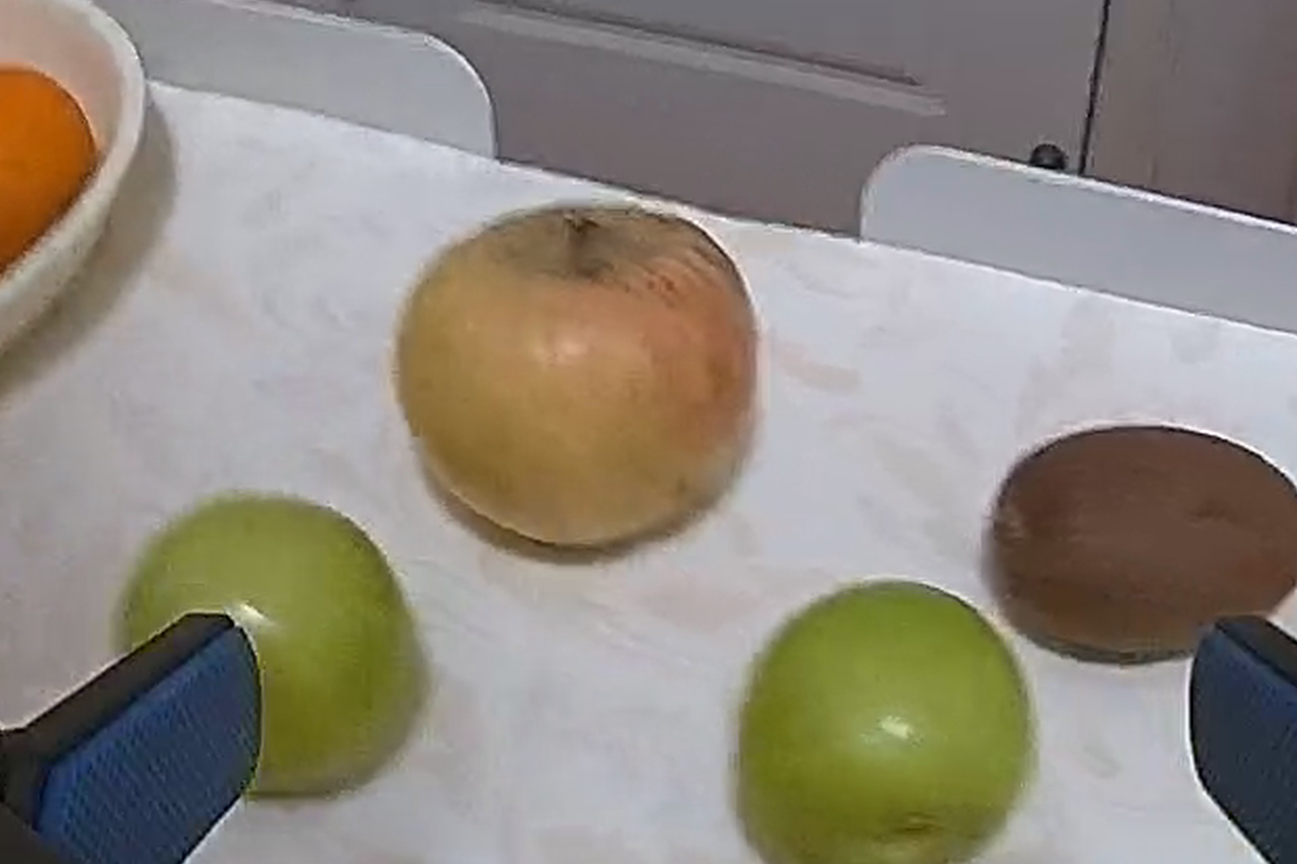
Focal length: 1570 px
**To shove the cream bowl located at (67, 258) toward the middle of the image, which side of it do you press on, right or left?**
left

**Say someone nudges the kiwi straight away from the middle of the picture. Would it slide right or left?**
right

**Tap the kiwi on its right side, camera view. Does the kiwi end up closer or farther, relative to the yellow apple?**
closer

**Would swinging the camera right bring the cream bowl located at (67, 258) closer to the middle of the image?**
no

